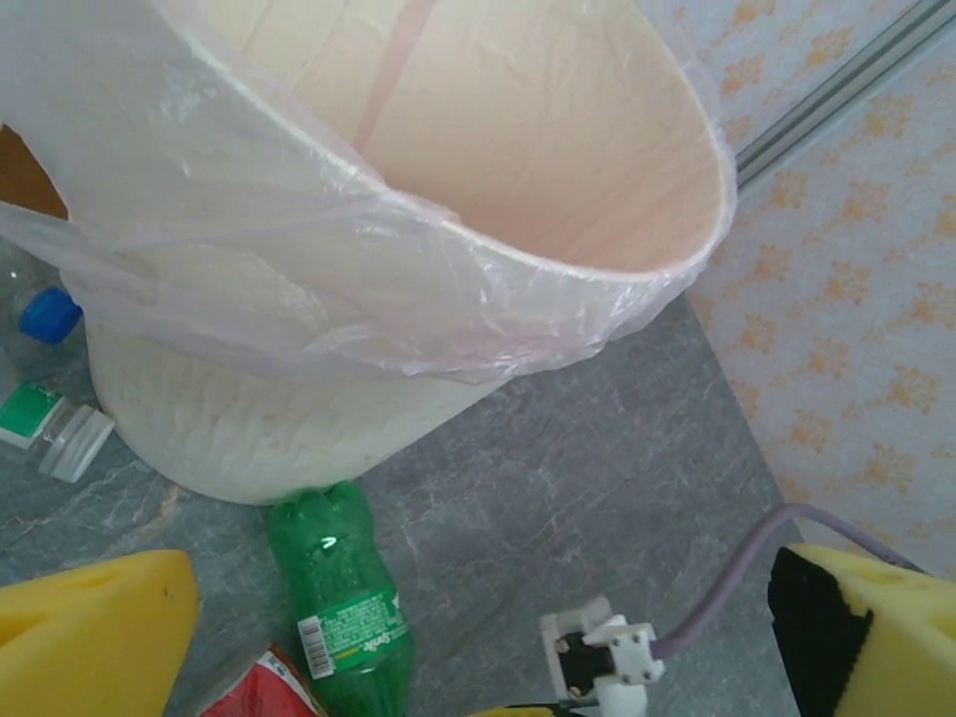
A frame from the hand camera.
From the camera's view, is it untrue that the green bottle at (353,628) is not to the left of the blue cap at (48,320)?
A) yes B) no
B) no

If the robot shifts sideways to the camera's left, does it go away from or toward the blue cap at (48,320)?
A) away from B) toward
B) toward

